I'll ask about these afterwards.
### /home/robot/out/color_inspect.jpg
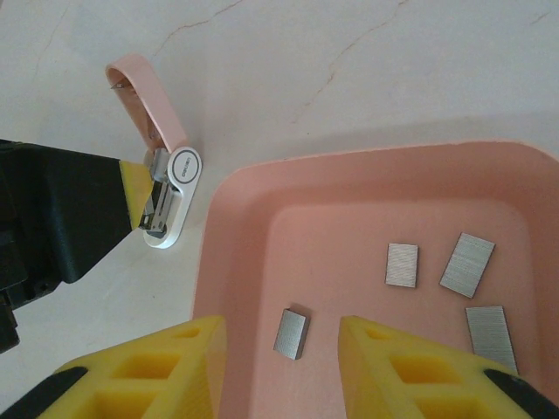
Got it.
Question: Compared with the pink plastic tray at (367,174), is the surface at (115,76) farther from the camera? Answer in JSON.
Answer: {"result": true}

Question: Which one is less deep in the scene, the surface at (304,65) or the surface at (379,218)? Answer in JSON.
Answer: {"result": "surface at (379,218)"}

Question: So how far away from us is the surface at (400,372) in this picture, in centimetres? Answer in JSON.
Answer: {"result_cm": 7.1}

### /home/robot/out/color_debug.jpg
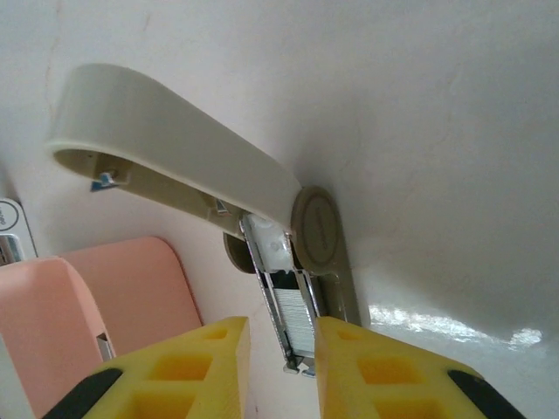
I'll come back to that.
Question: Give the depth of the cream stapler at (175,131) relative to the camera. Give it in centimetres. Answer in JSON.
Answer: {"result_cm": 5.8}

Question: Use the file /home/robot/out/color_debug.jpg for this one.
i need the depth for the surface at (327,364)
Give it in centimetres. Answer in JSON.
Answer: {"result_cm": 7.4}

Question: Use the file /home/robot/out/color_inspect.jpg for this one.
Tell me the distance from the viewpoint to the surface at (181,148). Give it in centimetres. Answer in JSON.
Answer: {"result_cm": 20.7}

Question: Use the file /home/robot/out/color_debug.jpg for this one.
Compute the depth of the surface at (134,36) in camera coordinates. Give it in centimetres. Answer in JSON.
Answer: {"result_cm": 13.6}

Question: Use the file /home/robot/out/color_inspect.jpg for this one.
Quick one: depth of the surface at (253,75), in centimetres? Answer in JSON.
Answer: {"result_cm": 22.1}

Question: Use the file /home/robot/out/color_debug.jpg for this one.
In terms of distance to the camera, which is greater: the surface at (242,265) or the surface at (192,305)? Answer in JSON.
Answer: {"result": "surface at (192,305)"}

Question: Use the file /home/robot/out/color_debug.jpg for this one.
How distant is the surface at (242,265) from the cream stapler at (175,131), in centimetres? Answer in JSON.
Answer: {"result_cm": 5.4}

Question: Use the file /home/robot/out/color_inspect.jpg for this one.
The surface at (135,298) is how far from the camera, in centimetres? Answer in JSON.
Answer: {"result_cm": 22.4}

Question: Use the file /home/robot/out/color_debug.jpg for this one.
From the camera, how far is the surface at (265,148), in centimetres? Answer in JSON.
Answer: {"result_cm": 11.6}

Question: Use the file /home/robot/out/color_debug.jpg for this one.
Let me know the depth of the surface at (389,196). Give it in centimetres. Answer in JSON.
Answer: {"result_cm": 9.7}

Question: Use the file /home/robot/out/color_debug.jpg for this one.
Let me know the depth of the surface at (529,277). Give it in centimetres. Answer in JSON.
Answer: {"result_cm": 8.4}

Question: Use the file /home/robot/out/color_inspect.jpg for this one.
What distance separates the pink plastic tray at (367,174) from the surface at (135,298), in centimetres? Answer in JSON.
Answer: {"result_cm": 17.2}

